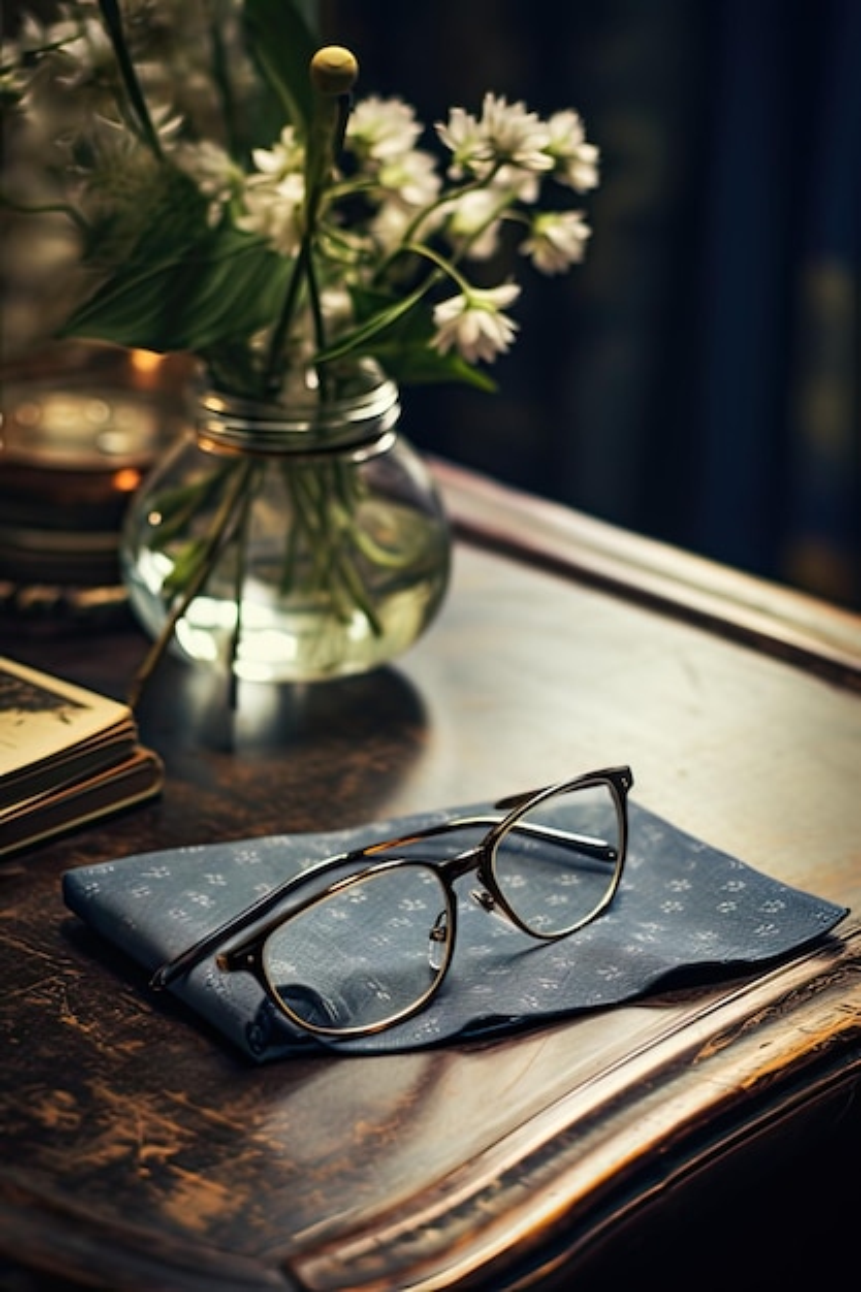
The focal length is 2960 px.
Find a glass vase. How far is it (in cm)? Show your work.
Position in the image: (290, 535)
Opposite edges: (133, 605), (426, 469)
Span in the image = √((426 - 133)² + (605 - 469)²) = 323 px
True span ≈ 11.1 cm
Depth = focal length × true span / span in the image = 2960 × 11.1 / 323 = 101.7 cm
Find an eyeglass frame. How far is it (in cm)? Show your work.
Position in the image: (434, 863)
Opposite edges: (153, 987), (624, 814)
Span in the image = √((624 - 153)² + (987 - 814)²) = 502 px
True span ≈ 14.5 cm
Depth = focal length × true span / span in the image = 2960 × 14.5 / 502 = 85.5 cm
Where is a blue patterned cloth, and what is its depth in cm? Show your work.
Position in the image: (492, 958)
Opposite edges: (71, 909), (839, 921)
Span in the image = √((839 - 71)² + (921 - 909)²) = 768 px
True span ≈ 22.6 cm
Depth = focal length × true span / span in the image = 2960 × 22.6 / 768 = 87.1 cm
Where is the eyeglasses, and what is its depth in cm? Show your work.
Position in the image: (416, 905)
Opposite edges: (155, 987), (626, 822)
Span in the image = √((626 - 155)² + (987 - 822)²) = 499 px
True span ≈ 14.7 cm
Depth = focal length × true span / span in the image = 2960 × 14.7 / 499 = 87.2 cm
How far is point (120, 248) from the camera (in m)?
0.977
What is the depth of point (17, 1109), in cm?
79.5
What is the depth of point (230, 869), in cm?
89.3
